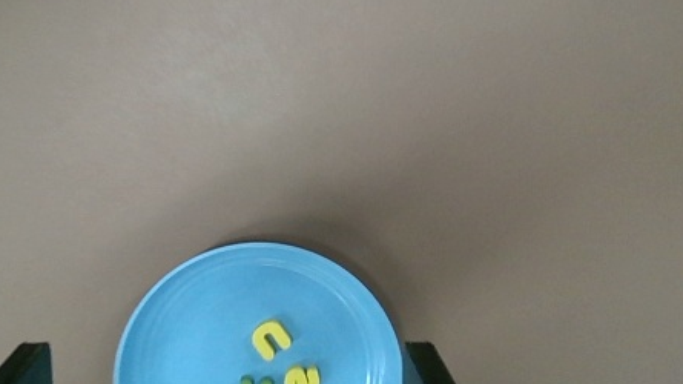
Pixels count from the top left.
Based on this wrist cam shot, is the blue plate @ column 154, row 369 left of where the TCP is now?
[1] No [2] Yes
[2]
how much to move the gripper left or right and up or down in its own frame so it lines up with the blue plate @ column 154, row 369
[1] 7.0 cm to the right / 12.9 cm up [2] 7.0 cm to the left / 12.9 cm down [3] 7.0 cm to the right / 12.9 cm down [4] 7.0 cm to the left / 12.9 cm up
[2]
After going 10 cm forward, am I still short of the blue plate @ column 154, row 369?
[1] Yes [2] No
[1]
